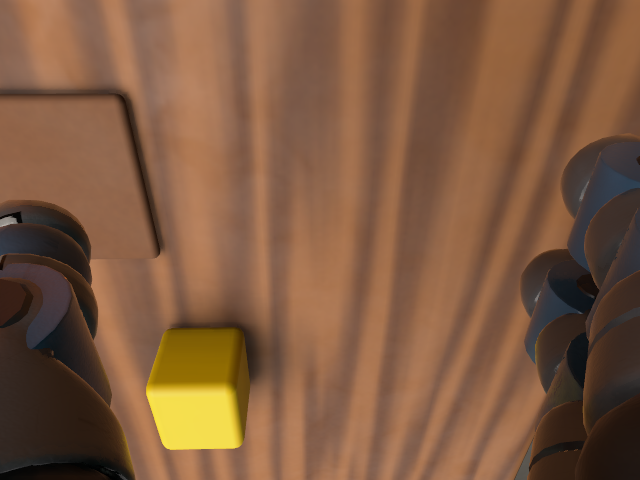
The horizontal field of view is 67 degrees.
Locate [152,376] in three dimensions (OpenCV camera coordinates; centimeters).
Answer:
(-9.3, 7.5, 26.7)

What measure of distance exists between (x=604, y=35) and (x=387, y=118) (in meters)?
0.097

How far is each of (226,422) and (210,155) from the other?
0.496 ft

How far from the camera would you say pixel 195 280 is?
0.279 meters

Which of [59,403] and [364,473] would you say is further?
[364,473]

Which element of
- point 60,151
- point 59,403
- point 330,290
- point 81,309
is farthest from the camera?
point 330,290

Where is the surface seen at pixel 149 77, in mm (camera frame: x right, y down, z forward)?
(-74, -71, 211)

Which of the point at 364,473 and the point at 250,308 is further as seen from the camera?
the point at 364,473

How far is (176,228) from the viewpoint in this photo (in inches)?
10.14

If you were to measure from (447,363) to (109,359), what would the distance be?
224 millimetres

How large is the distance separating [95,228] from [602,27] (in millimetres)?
252

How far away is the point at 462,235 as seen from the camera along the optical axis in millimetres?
265

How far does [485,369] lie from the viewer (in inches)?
13.05

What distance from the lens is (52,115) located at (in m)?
0.212

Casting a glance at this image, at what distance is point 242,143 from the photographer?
23.0 cm

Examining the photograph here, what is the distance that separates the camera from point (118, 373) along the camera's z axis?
32.4 cm

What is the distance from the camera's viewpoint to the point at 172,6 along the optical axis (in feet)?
0.639

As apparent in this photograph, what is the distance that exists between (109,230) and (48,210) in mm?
151

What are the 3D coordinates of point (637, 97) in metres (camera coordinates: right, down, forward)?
(0.146, -0.065, 0.222)

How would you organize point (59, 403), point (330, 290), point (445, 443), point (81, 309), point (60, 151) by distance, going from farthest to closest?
point (445, 443) > point (330, 290) > point (60, 151) > point (81, 309) > point (59, 403)

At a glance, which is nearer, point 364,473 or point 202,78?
point 202,78

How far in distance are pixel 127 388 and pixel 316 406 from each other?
0.133 meters

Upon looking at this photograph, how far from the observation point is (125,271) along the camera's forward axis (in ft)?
0.898
